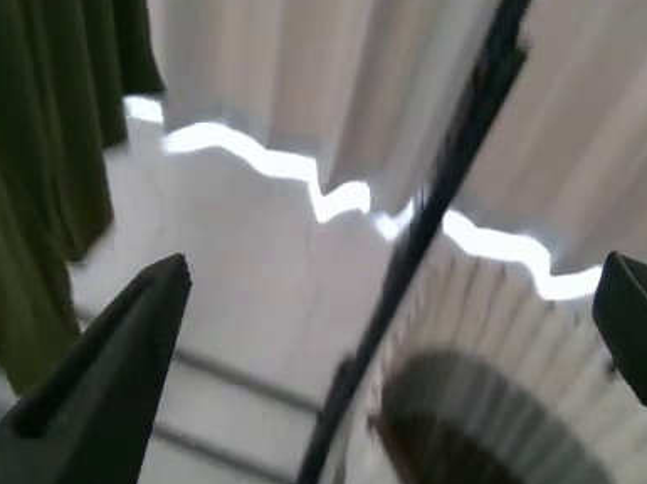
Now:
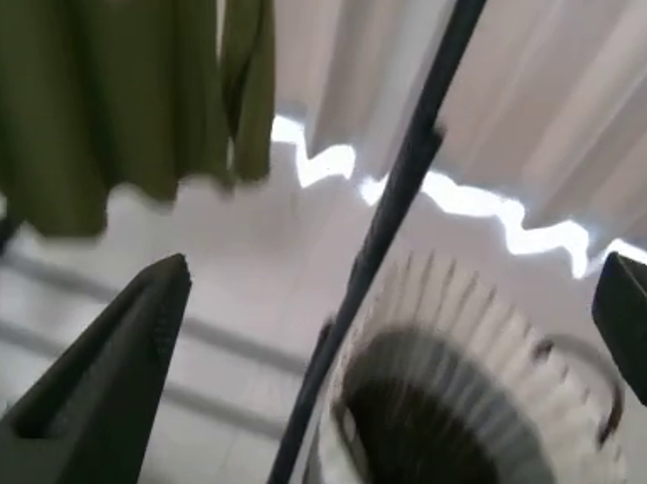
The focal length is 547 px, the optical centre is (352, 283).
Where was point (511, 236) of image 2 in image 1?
[539, 281]
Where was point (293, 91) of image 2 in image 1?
[304, 124]
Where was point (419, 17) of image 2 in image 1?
[446, 40]
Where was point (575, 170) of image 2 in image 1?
[607, 205]
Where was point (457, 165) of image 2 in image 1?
[479, 204]
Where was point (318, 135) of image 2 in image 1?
[334, 168]
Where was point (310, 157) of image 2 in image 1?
[324, 193]
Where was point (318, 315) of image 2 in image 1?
[332, 353]
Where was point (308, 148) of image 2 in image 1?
[322, 185]
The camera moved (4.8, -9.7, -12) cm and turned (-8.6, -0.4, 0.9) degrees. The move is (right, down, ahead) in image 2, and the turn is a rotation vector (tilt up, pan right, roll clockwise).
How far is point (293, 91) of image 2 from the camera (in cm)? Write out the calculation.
In image 1: (304, 124)
Lens distortion: small
Corrected for the turn = (304, 124) rotated by (8.6, 0.4, -0.9) degrees = (302, 31)
Parallax in y = 31 − 91 = -60 px
Pixels from centre = 31 − 283 = -252 px
Depth = (focal length × move down − pixels from centre × move ahead) / parallax = (547 × (-9.7) − (-252) × (-12)) / (-60) = (-5305.9 − 3024) / (-60) = -8329.9 / (-60) = 138.8 cm
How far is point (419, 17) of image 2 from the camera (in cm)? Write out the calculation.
In image 1: (446, 40)
Lens distortion: small
Corrected for the turn = (446, 40) rotated by (8.6, 0.4, -0.9) degrees = (453, -68)
Parallax in y = -68 − 17 = -85 px
Pixels from centre = -68 − 283 = -351 px
Depth = (focal length × move down − pixels from centre × move ahead) / parallax = (547 × (-9.7) − (-351) × (-12)) / (-85) = (-5305.9 − 4212) / (-85) = -9517.9 / (-85) = 112.0 cm
